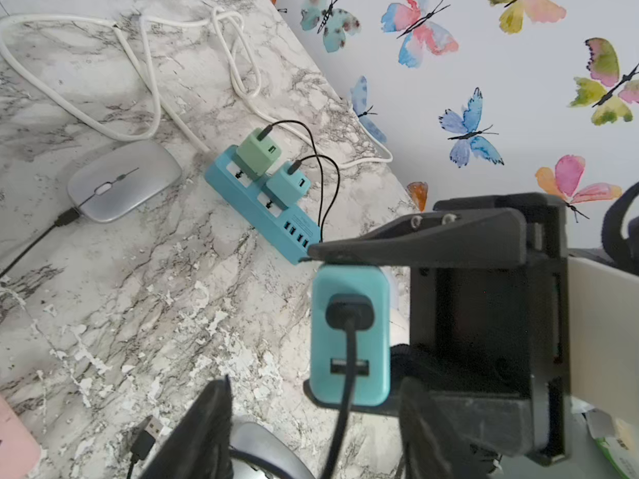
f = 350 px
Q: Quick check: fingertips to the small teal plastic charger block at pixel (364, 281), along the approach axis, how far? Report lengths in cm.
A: That'd be 2.5 cm.
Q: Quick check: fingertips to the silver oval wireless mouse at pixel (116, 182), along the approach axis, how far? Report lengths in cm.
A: That'd be 23.8 cm.
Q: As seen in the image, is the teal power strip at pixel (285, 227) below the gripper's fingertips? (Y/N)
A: N.
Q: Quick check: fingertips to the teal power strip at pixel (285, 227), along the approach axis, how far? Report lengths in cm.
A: That'd be 30.4 cm.
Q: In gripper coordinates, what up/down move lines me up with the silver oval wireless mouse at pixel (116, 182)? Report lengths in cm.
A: It's 5.0 cm down.
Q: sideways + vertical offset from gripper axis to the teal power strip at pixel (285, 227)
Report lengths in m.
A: Move 0.029 m to the left and 0.138 m down.
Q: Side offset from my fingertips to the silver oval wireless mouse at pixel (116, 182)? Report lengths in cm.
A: About 18.3 cm to the left.
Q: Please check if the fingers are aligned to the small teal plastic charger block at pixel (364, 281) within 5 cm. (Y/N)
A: Y
